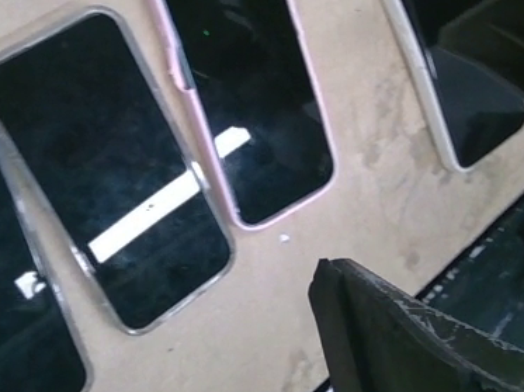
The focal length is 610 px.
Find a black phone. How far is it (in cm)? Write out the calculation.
Location: (68, 94)
Edge pixels: (40, 38), (192, 296)
Size in pixels = sqrt((192 - 40)^2 + (296 - 38)^2) = 299 px
Real size ≈ 14.6 cm
Depth = focal length * real size / size in pixels = 610 * 14.6 / 299 = 29.8 cm
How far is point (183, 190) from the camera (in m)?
0.303
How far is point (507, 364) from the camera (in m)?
0.082
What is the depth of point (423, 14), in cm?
37.6
